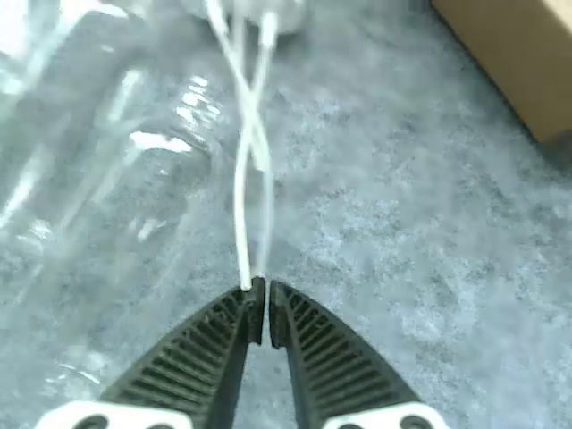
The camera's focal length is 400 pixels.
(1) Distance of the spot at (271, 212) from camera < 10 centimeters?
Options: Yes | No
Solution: No
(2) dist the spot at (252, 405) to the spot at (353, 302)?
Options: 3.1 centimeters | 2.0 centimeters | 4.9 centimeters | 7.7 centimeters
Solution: 4.9 centimeters
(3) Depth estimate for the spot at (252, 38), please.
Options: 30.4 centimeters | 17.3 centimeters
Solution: 17.3 centimeters
